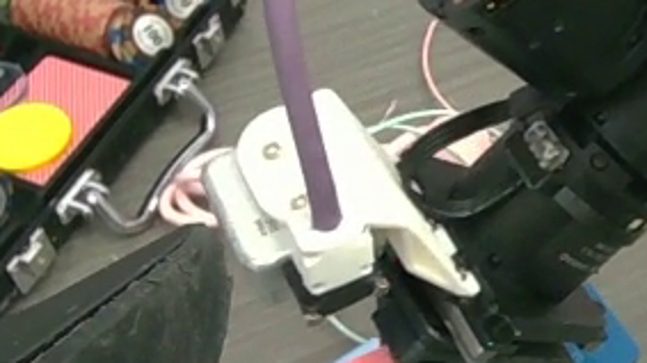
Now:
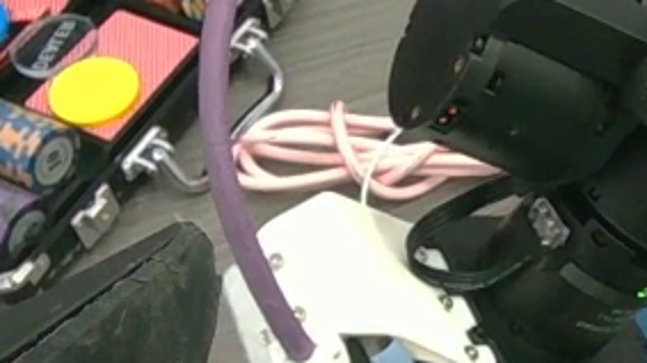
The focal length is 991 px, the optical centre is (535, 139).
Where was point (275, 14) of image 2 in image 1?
[206, 55]
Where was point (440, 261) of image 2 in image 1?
moved
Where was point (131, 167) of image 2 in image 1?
[66, 211]
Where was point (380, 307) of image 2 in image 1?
moved
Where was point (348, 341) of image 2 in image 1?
moved
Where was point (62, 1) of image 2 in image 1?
out of view
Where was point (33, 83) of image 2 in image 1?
out of view
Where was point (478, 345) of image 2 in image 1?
moved
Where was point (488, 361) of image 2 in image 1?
moved
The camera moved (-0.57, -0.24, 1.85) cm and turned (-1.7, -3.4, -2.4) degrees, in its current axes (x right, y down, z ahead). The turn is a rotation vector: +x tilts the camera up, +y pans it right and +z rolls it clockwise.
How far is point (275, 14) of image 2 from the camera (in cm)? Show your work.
Same point in image 1: (206, 55)
Lens distortion: small
Corrected for the turn = (206, 55) rotated by (1.7, 3.4, 2.4) degrees = (274, 15)
Shift in x = 274 - 275 = -1 px, too small to triangulate
Depth ~ 62.3 cm
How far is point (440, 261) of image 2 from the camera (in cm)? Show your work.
Same point in image 1: it moved, so can't triangulate
Depth ~ 33.8 cm
